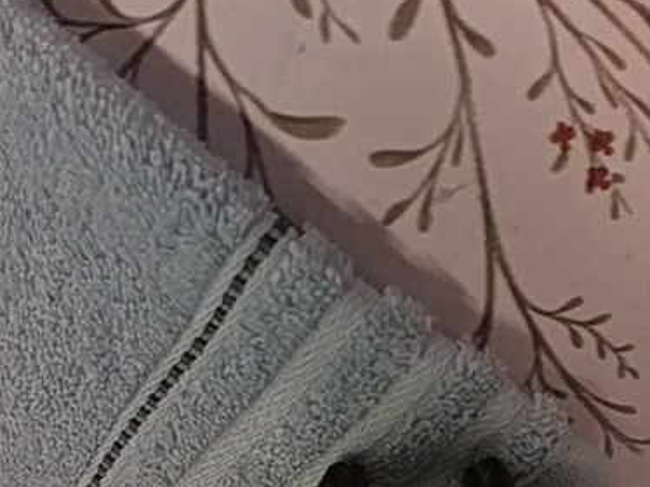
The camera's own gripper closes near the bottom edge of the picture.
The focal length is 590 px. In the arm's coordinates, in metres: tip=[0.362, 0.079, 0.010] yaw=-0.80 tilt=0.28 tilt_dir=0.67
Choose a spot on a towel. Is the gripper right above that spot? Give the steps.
Towel: pixel (115, 367)
Going straight down, the gripper lands at: (414, 483)
Error right in the picture: about -0.048 m
Error up in the picture: about 0.024 m
Picture right, in the arm's axes = (cos(yaw), sin(yaw)) = (cos(-0.80), sin(-0.80)) = (0.697, -0.717)
Picture up, in the arm's axes = (-sin(yaw), cos(yaw)) = (0.717, 0.697)
Move = error right * picture right + error up * picture up = -0.048 * (0.697, -0.717) + 0.024 * (0.717, 0.697) = (-0.016, 0.051) m
Target = tip + move = (0.362, 0.079) + (-0.016, 0.051) = (0.346, 0.130) m
Length of the move = sqrt((-0.016)^2 + 0.051^2) = 0.053 m
Lined up (within 0.02 m)? 0.053 >= 0.02, so no
